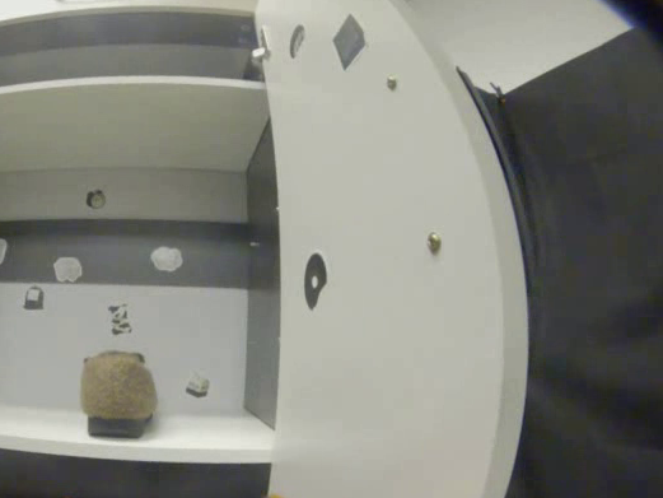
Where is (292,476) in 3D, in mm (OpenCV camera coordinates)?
(-17, 195, 270)

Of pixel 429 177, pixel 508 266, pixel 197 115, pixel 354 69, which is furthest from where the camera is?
pixel 197 115

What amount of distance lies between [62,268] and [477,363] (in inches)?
23.72

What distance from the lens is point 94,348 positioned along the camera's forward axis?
508 mm

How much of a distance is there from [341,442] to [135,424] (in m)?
0.212

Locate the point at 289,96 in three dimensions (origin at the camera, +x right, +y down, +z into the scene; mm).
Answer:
(-25, -166, 370)

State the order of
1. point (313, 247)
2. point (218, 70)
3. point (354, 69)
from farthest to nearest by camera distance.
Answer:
point (218, 70) → point (313, 247) → point (354, 69)

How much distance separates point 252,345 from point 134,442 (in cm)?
27.5

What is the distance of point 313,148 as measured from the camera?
313 millimetres

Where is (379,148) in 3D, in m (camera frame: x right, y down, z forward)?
(0.030, -0.062, 0.219)

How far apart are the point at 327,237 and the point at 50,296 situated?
0.478 m

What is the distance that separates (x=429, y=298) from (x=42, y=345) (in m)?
0.570

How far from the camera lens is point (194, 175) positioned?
2.170 feet

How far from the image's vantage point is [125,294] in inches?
21.74

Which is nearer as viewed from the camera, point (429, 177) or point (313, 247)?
point (429, 177)

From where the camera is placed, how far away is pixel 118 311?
54.0cm

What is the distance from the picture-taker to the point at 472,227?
15.1 cm

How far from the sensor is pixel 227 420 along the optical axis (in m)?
0.457

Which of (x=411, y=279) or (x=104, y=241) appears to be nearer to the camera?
(x=411, y=279)

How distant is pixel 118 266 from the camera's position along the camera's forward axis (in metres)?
0.562

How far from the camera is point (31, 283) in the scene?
49.8cm

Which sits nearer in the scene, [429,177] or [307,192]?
[429,177]

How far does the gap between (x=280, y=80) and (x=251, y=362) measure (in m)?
0.424
